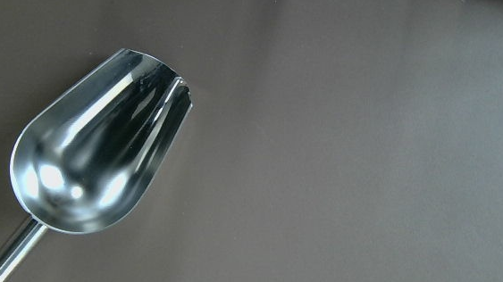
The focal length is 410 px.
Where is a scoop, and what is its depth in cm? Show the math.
Position in the image: (87, 159)
Edges: (16, 143), (91, 232)
Apparent size = √((91 − 16)² + (232 − 143)²) = 116 px
Physical size ≈ 8.3 cm
Distance from the camera = focal length × physical size / apparent size = 410 × 8.3 / 116 = 29.3 cm
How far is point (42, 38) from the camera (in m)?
0.334
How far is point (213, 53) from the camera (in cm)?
33.0
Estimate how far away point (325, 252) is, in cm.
33.1
